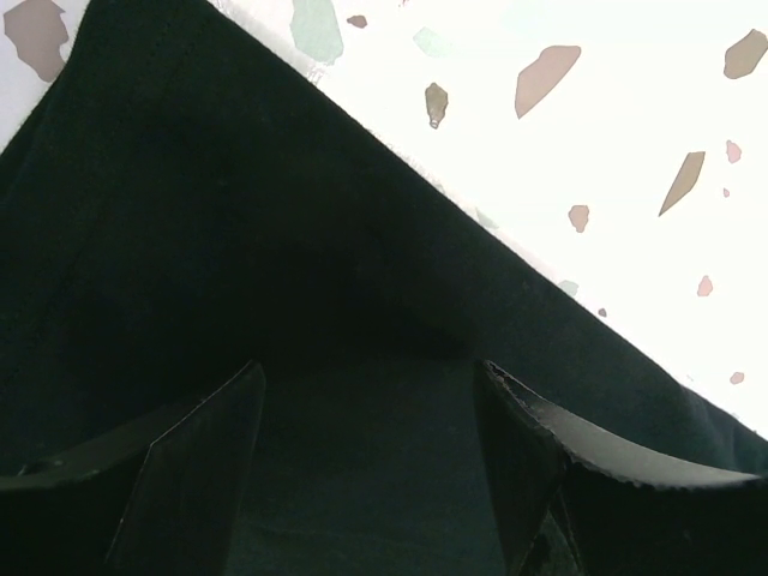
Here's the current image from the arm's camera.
teleop check: sideways distance from claw to the black cloth located at (204, 221)? Give it in cm. Answer in a sentence.
Answer: Laterally, the black cloth located at (204, 221) lies away from the gripper tips by 4.3 centimeters to the left.
Depth reading at the black cloth located at (204, 221)? Give it in cm. Answer in a sentence.
Answer: The depth of the black cloth located at (204, 221) is 12.8 centimeters.
